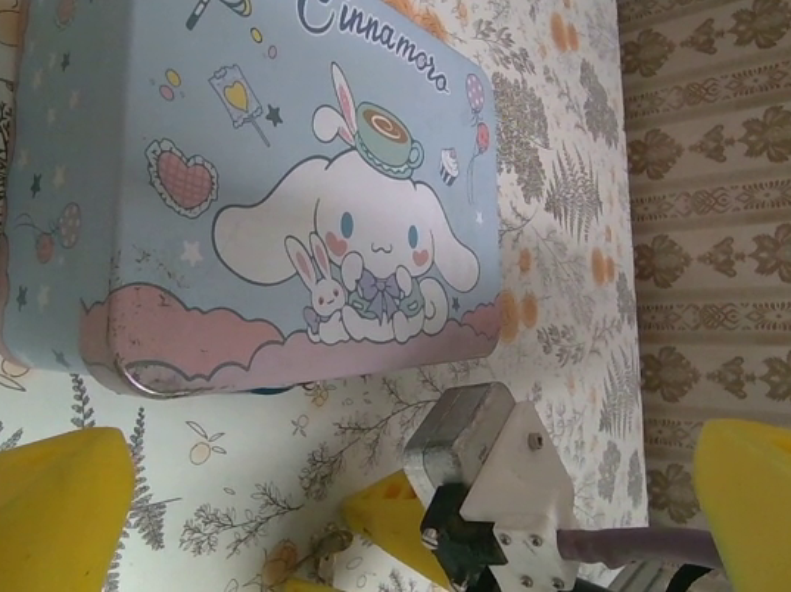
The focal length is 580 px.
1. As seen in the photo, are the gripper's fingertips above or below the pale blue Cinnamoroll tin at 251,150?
below
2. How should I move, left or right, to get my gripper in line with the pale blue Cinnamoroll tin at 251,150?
left
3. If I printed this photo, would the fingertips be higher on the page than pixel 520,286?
no
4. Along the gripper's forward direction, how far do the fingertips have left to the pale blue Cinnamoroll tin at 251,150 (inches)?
3.0 in
